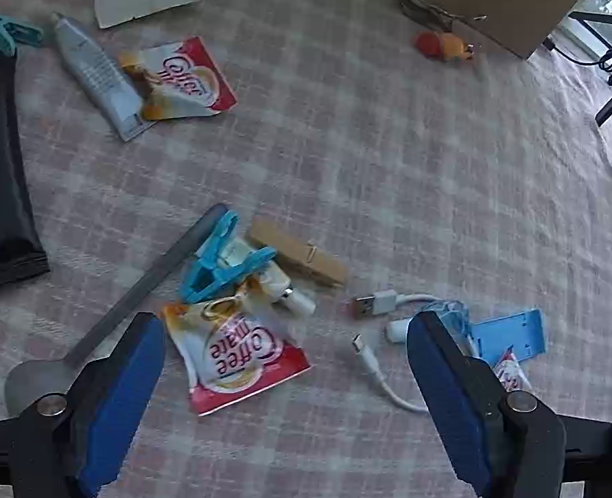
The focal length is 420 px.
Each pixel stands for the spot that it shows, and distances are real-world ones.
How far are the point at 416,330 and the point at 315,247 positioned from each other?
0.464ft

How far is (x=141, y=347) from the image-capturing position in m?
0.10

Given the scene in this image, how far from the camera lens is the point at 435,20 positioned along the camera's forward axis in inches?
13.03

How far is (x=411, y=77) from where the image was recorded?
1.031 ft

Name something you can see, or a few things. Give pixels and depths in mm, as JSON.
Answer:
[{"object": "wooden peg", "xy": [297, 260], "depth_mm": 227}, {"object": "grey spoon", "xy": [128, 298], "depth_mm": 197}, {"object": "blue stand", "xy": [508, 334], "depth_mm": 281}]

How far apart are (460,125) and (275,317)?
0.22 meters

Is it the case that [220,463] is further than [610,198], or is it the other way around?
[610,198]

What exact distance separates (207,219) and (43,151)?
0.10 meters

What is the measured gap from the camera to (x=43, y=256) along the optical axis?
0.596ft

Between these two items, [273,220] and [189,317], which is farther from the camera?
[273,220]

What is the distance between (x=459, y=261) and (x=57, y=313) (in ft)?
0.83

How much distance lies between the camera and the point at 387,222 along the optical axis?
0.27 m

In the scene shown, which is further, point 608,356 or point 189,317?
point 608,356

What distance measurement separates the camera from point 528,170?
0.34 meters

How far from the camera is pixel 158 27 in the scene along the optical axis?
0.796ft

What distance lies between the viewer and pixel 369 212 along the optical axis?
10.46 inches

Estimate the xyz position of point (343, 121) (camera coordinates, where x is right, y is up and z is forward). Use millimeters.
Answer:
(26, 86, 276)

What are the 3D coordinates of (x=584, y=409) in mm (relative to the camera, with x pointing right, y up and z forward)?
(253, -153, 304)
